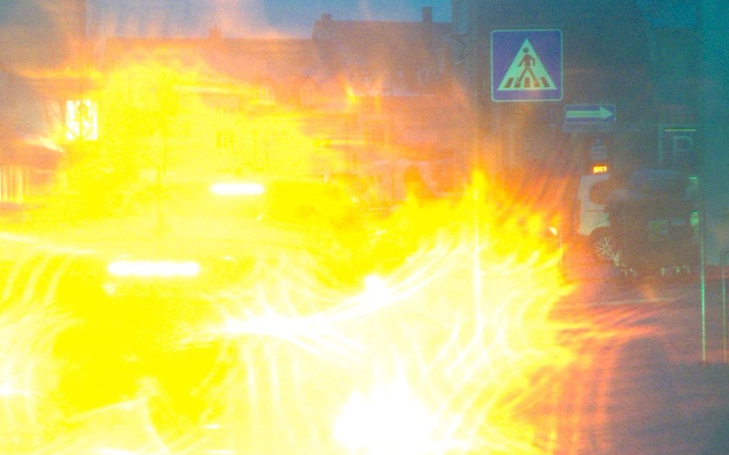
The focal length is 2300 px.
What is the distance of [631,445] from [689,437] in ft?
1.37

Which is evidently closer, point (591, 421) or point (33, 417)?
point (33, 417)

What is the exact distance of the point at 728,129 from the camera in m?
31.0

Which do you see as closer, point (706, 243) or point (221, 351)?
point (221, 351)

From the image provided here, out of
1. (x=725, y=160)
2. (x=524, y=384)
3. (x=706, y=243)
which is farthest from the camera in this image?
(x=706, y=243)

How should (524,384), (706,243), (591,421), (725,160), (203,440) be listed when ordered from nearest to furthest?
(203,440) < (591,421) < (524,384) < (725,160) < (706,243)

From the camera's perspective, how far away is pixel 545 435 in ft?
47.6

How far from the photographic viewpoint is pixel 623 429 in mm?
14260

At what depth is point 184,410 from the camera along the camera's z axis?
599 centimetres

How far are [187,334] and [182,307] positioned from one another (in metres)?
0.18

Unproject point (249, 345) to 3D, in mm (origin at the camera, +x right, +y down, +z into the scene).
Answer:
(-303, 311, 6069)

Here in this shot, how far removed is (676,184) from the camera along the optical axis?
35408mm

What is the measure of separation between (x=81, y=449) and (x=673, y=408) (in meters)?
9.99

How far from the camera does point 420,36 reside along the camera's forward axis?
2425cm

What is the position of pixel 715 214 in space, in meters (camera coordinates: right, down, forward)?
(5.55, -0.21, 36.75)

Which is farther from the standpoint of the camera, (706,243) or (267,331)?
(706,243)

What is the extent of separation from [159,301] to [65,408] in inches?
17.9

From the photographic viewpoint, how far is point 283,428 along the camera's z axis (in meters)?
6.00

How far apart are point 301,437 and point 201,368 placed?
0.32 meters

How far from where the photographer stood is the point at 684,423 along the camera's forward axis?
1464cm

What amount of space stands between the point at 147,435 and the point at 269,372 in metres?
0.36

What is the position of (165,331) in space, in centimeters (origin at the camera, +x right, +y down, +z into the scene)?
(-53, 28, 613)

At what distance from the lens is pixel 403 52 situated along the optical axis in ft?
79.6
